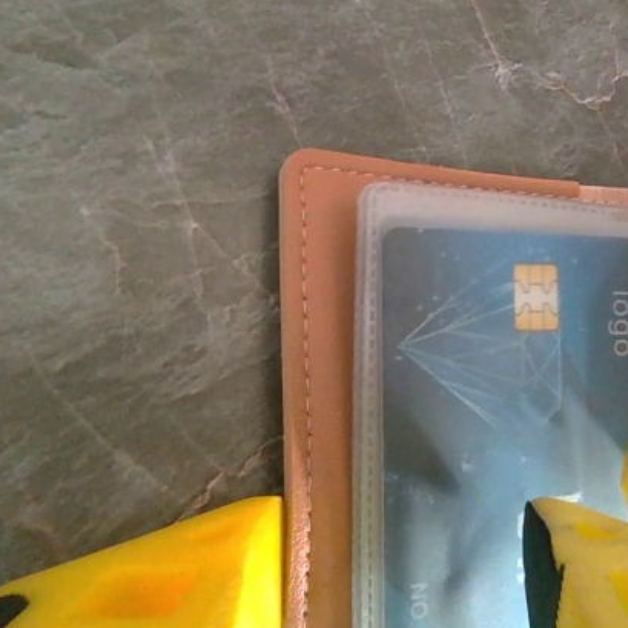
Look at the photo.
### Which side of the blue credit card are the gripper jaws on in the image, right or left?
left

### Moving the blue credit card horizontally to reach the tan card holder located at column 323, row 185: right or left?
left

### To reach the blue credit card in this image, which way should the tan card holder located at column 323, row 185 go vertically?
down

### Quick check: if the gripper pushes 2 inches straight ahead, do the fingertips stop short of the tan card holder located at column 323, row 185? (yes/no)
no

